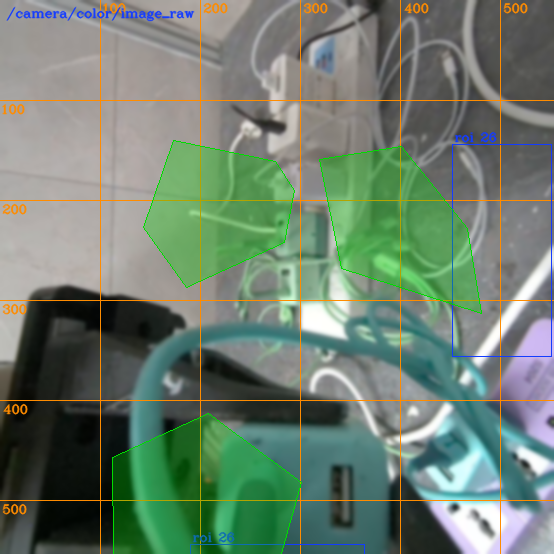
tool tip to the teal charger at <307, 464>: 0.011 m
